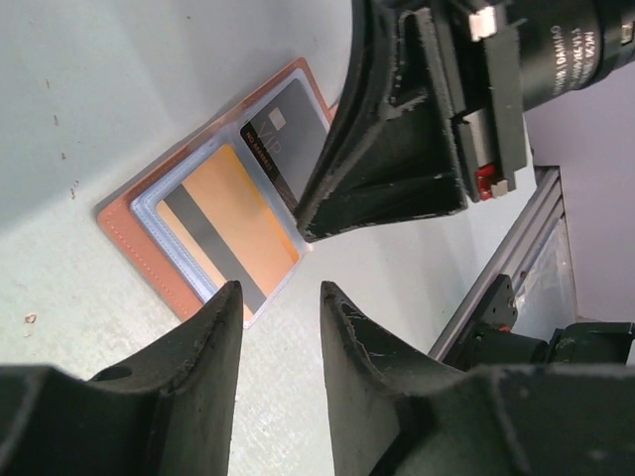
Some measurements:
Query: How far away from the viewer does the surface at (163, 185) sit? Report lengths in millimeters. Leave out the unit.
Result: 202
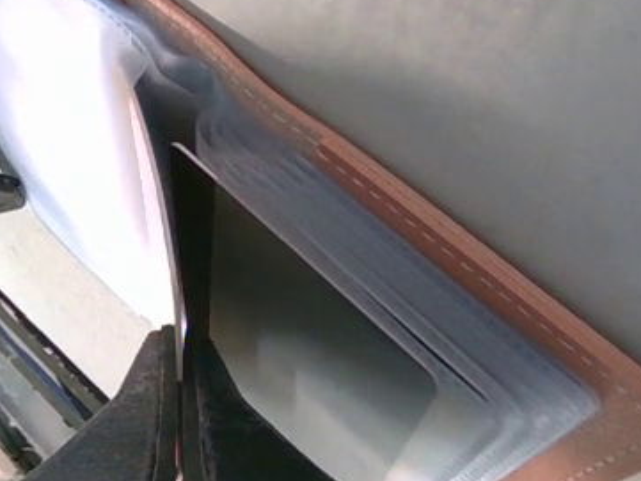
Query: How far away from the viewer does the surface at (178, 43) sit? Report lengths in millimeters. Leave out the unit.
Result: 120
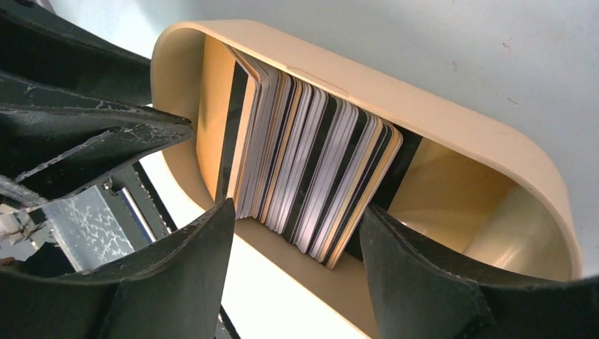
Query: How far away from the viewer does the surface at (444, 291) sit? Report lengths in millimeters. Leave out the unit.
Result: 63
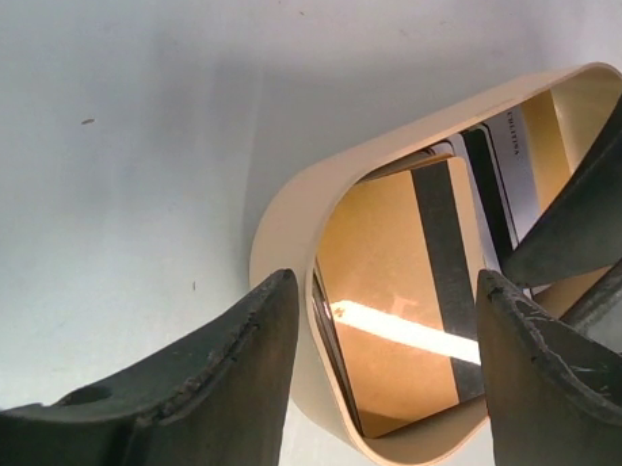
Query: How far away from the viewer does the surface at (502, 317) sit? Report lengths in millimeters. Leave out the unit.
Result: 107
